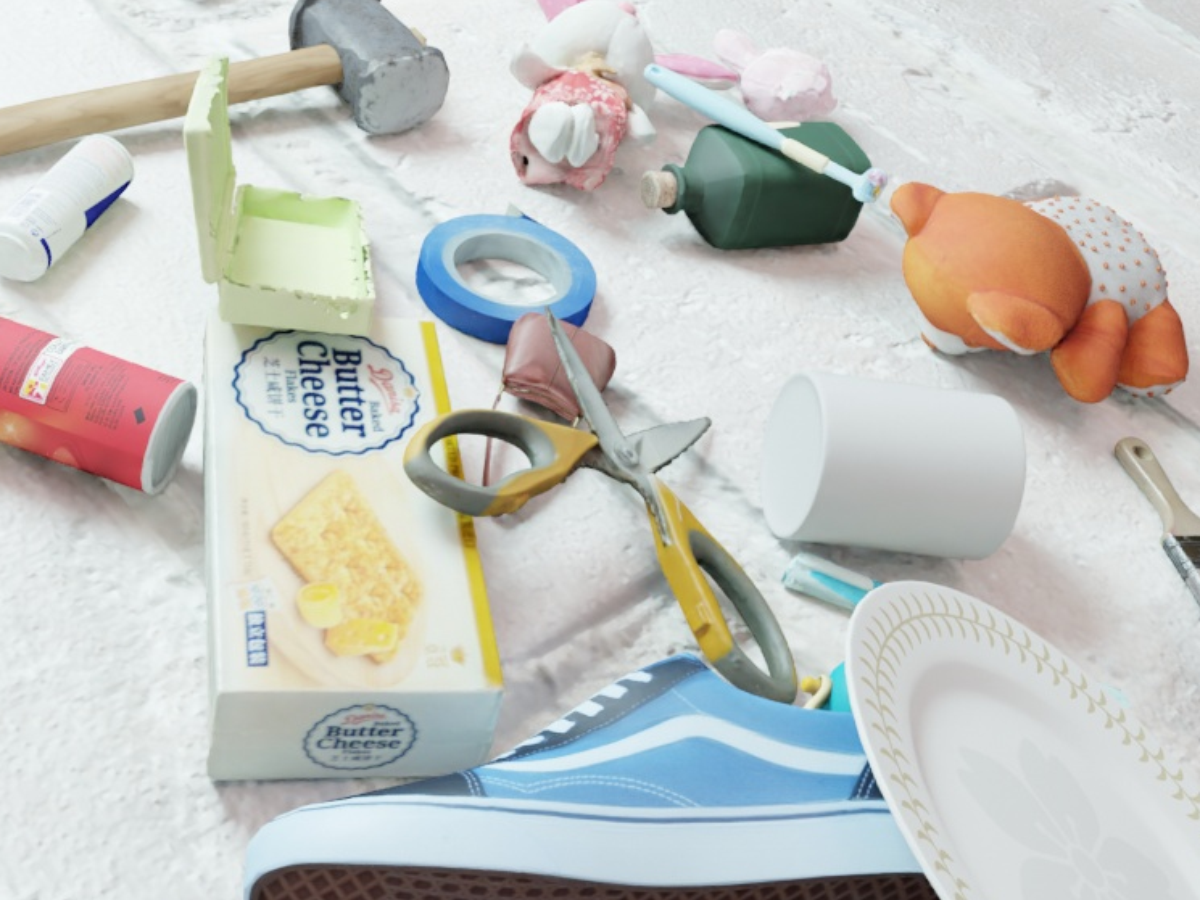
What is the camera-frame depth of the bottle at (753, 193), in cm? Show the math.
Edges: (660, 170), (871, 164)
Real size across the view ≈ 12.2 cm
Size in the image = √((871 - 660)² + (170 - 164)²) = 211 px
Focal length ≈ 1480 px
Depth = focal length · real size / size in the image = 1480 · 12.2 / 211 = 85.6 cm
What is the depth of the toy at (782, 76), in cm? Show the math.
Edges: (714, 52), (833, 89)
Real size across the view ≈ 8.3 cm
Size in the image = √((833 - 714)² + (89 - 52)²) = 125 px
Depth = focal length · real size / size in the image = 1480 · 8.3 / 125 = 98.3 cm
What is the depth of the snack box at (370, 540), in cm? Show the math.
Edges: (382, 320), (391, 778)
Real size across the view ≈ 18.6 cm
Size in the image = √((391 - 382)² + (778 - 320)²) = 458 px
Depth = focal length · real size / size in the image = 1480 · 18.6 / 458 = 60.1 cm
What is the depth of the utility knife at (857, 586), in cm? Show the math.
Edges: (785, 566), (1125, 696)
Real size across the view ≈ 16.3 cm
Size in the image = √((1125 - 785)² + (696 - 566)²) = 364 px
Depth = focal length · real size / size in the image = 1480 · 16.3 / 364 = 66.3 cm
